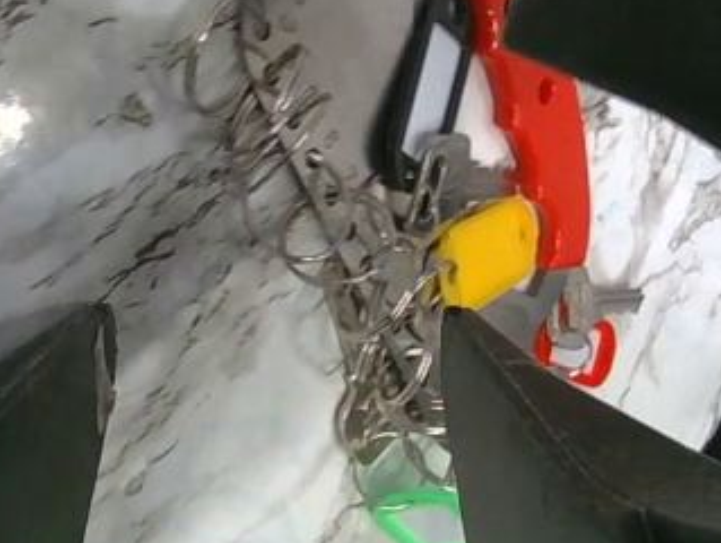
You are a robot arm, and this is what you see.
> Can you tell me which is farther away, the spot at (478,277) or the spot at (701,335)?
the spot at (701,335)
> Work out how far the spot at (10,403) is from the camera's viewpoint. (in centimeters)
9.9 cm
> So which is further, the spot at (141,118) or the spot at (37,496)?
the spot at (141,118)
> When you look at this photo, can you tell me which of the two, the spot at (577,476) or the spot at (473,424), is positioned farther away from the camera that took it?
the spot at (473,424)
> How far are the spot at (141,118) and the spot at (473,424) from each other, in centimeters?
7.5 cm
